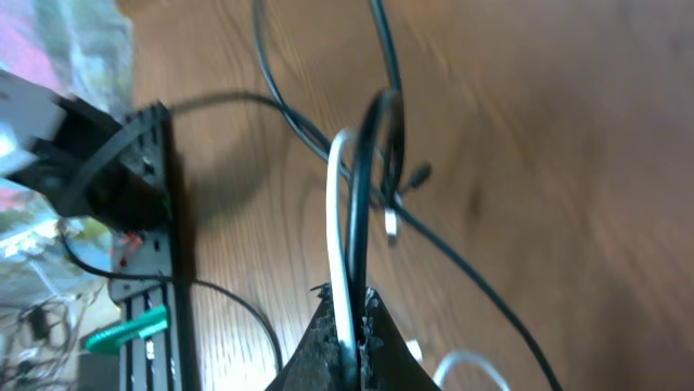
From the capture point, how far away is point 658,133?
1.182ft

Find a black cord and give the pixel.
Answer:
[360, 217]

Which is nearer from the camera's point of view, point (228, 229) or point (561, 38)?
point (228, 229)

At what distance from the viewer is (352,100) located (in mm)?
473

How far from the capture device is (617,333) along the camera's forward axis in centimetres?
27.9

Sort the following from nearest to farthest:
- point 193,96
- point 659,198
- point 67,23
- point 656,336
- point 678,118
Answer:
point 656,336 < point 659,198 < point 678,118 < point 193,96 < point 67,23

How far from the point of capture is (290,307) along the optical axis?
0.34 m

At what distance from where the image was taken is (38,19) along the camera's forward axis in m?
0.71

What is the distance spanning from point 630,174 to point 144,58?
74.9cm

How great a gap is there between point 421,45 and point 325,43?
0.15 m

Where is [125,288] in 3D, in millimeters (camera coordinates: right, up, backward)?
(-228, -99, -365)

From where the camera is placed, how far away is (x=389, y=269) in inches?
13.55

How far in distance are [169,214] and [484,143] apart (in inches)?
14.53

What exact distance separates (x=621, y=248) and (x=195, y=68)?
0.62 metres

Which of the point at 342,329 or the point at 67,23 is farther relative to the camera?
the point at 67,23

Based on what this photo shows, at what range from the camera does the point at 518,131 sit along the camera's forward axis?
396 mm

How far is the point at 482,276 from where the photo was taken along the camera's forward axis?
32.3 cm

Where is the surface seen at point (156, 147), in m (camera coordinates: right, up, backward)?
(-0.249, 0.062, -0.465)
